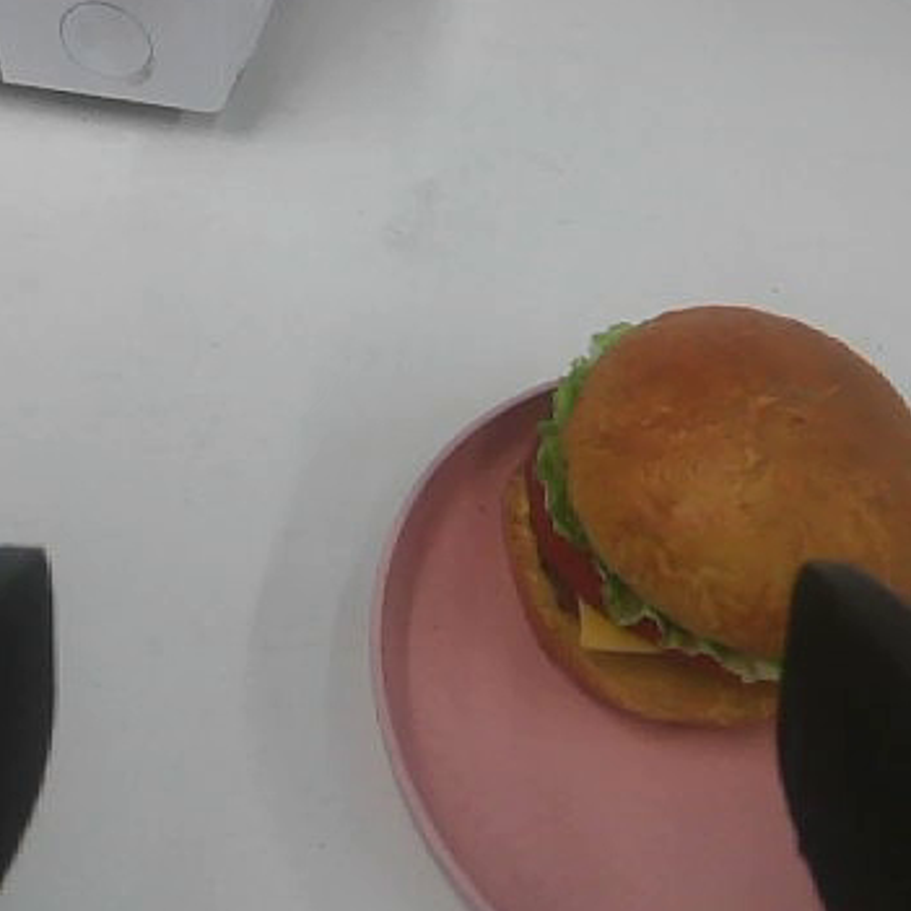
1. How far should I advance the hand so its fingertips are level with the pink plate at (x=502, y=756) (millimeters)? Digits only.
189
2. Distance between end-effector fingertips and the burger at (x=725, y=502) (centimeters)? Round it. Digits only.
21
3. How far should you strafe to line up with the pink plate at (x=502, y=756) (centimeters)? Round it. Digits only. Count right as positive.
2
